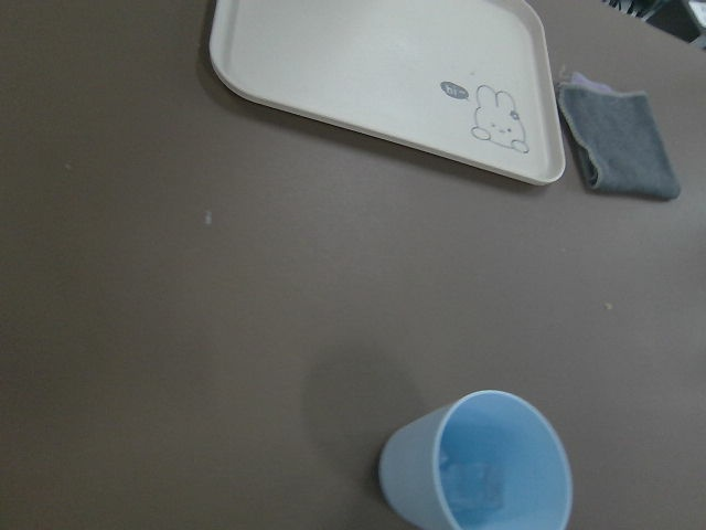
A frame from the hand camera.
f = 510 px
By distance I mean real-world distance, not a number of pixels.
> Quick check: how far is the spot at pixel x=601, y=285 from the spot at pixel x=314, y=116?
Around 10.8 inches.
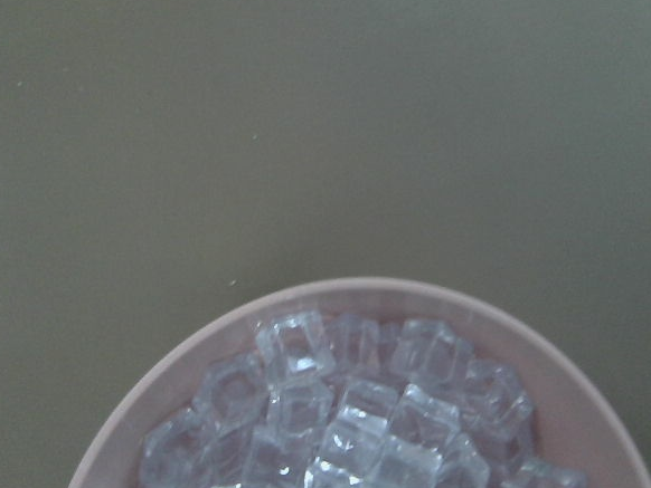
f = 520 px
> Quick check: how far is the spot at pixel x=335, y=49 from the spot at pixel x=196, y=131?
Around 3.6 inches.
